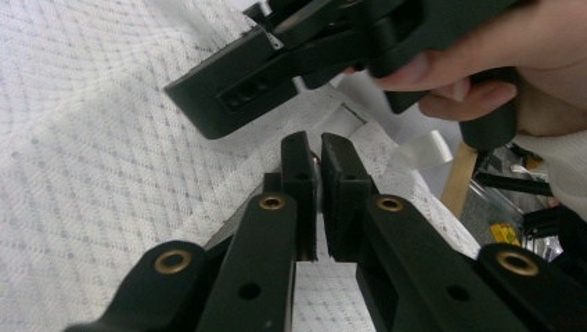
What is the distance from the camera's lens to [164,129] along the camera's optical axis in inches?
5.37

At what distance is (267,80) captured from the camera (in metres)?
0.10

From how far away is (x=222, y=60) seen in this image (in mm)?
98

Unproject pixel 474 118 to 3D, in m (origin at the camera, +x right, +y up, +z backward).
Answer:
(0.083, 0.022, -0.136)

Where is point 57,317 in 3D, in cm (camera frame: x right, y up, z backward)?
(-7.6, -4.9, -9.6)

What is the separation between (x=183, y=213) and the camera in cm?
12.8

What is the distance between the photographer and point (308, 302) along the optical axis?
0.13 m

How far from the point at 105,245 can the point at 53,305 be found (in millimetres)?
23

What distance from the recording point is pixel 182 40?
0.16 metres

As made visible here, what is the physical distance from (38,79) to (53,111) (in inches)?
0.71

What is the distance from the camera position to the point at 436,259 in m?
0.06

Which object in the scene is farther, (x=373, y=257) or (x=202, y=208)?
(x=202, y=208)

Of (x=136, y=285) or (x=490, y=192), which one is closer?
(x=136, y=285)

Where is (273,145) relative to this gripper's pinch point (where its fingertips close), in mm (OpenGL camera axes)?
(-20, 17, -45)

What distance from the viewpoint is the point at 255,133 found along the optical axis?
0.16 metres

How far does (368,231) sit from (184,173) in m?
0.09

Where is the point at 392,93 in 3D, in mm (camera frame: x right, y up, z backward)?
(44, 31, -129)

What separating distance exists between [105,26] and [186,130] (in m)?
0.07

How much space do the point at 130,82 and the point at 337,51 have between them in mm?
97

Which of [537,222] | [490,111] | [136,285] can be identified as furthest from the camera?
[537,222]

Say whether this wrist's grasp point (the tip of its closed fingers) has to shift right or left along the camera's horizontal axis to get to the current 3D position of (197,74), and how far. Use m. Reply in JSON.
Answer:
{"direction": "left", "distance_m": 0.042}

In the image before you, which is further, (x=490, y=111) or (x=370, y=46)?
(x=490, y=111)

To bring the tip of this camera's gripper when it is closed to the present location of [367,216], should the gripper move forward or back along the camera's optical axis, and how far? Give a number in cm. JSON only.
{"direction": "back", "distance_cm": 4.2}

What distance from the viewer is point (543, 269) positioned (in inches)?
2.23

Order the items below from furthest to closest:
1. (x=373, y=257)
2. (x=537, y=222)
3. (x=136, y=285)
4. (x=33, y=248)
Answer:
1. (x=537, y=222)
2. (x=33, y=248)
3. (x=373, y=257)
4. (x=136, y=285)

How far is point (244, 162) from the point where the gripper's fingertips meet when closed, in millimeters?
50

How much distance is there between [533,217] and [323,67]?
5.231ft
